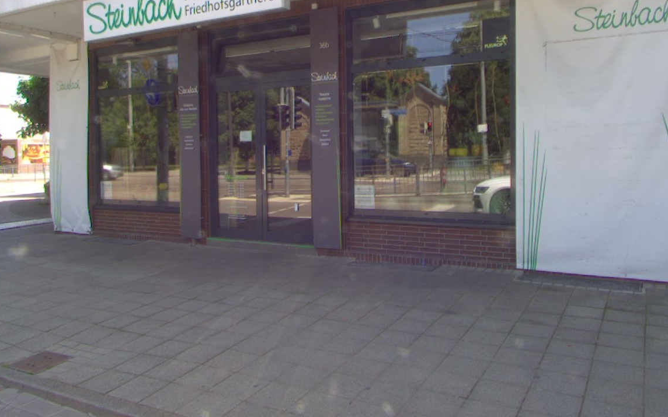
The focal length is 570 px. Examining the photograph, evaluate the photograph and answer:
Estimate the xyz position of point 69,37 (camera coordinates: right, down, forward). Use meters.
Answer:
(-4.45, -2.77, 9.27)

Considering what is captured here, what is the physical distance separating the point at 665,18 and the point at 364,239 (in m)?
3.95

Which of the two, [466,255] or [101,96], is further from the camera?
[101,96]

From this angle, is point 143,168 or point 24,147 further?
point 24,147

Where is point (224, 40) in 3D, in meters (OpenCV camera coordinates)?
(-1.71, -2.51, 8.69)

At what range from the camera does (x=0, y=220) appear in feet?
41.9

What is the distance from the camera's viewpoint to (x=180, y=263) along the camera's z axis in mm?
7340

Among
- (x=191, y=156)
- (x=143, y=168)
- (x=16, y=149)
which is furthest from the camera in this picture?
(x=16, y=149)

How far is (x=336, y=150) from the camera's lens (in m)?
7.26

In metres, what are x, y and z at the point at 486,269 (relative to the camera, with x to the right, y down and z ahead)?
(1.70, 0.65, 6.61)

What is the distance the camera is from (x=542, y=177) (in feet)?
20.6

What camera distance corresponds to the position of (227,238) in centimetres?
838

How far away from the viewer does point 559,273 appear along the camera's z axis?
6.26 m

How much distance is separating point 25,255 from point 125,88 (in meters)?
3.52

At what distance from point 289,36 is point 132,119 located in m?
3.69

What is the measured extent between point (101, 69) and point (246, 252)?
429 centimetres

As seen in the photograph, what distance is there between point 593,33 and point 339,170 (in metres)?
3.18

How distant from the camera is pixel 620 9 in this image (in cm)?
579

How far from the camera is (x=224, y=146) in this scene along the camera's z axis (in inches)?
347

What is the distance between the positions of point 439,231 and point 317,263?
1.52 meters

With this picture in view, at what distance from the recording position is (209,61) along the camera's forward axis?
8357 mm

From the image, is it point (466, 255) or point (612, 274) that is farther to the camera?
point (466, 255)

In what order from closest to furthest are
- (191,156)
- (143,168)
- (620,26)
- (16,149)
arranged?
(620,26), (191,156), (143,168), (16,149)
